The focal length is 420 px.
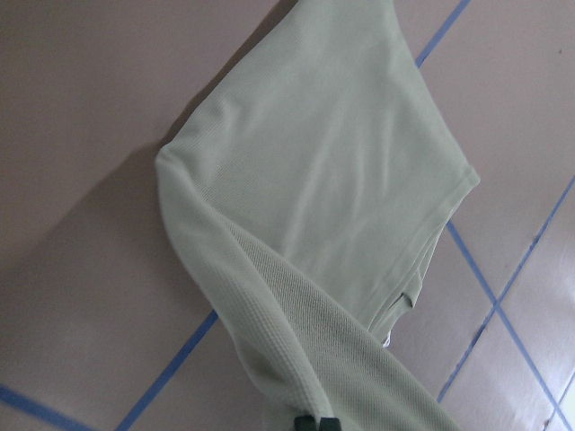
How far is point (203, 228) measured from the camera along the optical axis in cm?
30.6

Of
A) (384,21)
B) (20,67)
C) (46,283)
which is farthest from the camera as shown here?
(384,21)

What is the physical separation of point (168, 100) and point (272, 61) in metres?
0.098

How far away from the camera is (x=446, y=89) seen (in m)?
0.486

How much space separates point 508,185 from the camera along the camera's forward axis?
60.0 centimetres

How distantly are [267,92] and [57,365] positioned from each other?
272 mm

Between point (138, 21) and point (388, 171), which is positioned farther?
point (388, 171)

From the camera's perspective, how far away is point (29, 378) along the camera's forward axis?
0.301 m

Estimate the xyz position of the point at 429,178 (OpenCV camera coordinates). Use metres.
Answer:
(0.167, -0.047, 0.497)

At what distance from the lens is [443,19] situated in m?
0.465

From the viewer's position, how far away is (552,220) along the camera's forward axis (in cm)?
69.8

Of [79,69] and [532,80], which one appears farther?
[532,80]

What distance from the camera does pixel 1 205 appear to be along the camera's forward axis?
0.273m

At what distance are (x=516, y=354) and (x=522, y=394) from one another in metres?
0.107

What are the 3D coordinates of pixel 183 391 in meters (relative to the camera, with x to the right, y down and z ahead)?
(-0.093, 0.155, 0.373)

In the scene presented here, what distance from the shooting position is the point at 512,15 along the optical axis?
53.3 centimetres

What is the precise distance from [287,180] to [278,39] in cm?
12.3

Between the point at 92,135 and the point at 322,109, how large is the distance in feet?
0.666

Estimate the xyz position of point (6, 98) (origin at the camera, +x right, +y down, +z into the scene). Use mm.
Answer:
(-179, -76, 264)

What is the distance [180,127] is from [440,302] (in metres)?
0.419

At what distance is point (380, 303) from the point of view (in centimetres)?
49.5

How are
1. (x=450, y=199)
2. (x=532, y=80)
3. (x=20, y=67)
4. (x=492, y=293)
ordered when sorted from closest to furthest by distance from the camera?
(x=20, y=67)
(x=450, y=199)
(x=532, y=80)
(x=492, y=293)
